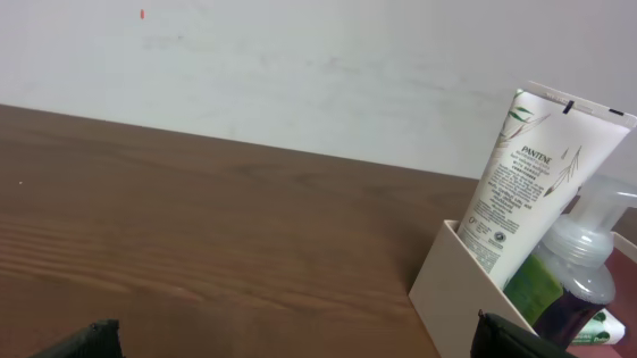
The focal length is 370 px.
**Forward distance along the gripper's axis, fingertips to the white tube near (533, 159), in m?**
0.170 m.

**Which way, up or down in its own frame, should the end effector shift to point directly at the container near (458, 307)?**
Down.

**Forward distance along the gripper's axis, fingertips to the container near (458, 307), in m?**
0.150 m.

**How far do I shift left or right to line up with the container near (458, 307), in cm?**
Right by 13.2 cm.

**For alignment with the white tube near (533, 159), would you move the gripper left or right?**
Right.

